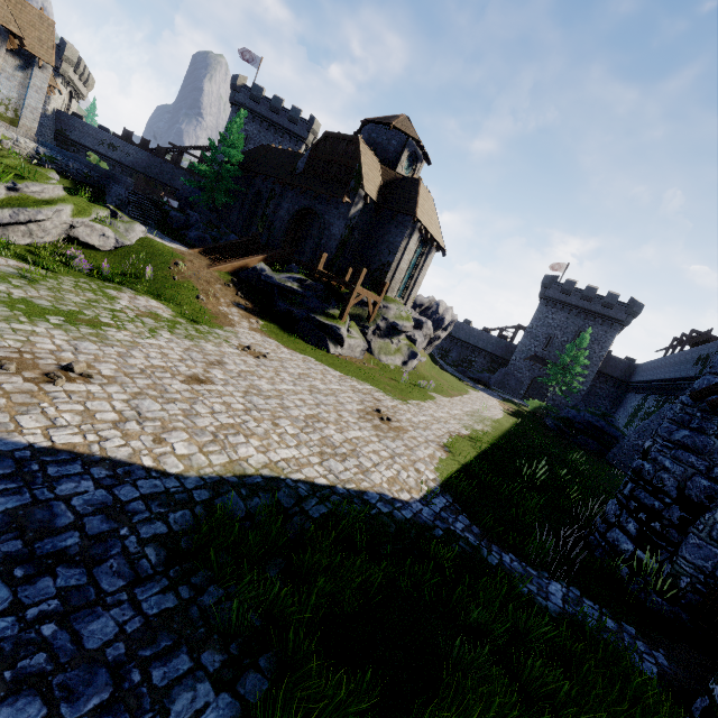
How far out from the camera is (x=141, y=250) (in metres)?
17.8

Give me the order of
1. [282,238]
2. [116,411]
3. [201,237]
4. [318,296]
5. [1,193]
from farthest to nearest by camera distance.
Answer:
[282,238] > [201,237] > [318,296] > [1,193] > [116,411]

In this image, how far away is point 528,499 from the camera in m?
11.1

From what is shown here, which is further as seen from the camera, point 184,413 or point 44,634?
point 184,413

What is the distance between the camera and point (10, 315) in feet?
25.9

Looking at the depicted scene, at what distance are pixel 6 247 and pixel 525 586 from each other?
743 inches

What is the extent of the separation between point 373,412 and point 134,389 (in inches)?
292

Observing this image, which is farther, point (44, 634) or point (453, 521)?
point (453, 521)

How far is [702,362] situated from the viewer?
22.9 m

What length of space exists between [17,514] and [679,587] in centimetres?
1165

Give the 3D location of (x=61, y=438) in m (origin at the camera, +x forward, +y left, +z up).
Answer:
(5.07, 4.21, -1.12)

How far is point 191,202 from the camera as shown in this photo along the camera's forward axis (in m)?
31.1

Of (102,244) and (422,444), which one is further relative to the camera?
(102,244)

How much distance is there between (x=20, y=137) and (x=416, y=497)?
3661 centimetres

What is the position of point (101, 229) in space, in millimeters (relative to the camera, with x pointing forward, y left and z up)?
(16375, 11744, 5910)

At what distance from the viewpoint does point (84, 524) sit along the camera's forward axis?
4109 mm

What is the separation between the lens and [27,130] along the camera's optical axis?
27297mm

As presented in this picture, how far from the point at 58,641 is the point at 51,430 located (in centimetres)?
304

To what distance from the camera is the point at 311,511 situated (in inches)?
244

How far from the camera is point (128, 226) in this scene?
1784 cm

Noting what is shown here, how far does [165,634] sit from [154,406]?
13.8 feet

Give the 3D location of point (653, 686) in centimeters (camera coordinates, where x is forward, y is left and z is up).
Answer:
(523, -429, -476)

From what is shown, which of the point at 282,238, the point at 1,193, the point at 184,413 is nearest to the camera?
the point at 184,413
